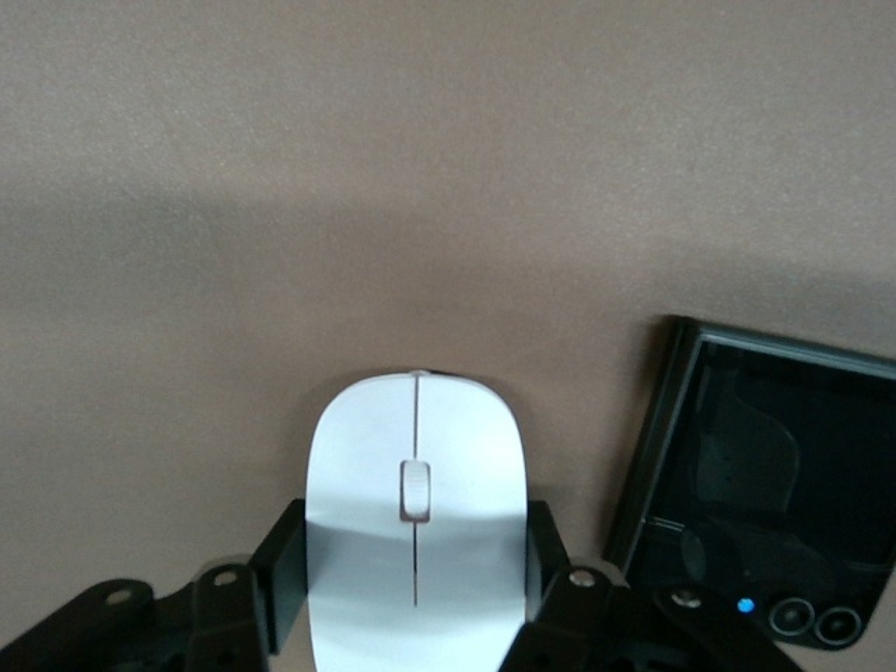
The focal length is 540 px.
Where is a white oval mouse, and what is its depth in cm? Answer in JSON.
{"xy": [415, 493], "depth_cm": 14.0}
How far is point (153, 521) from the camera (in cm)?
15.6
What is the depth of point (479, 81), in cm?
13.1
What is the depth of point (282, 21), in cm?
12.8
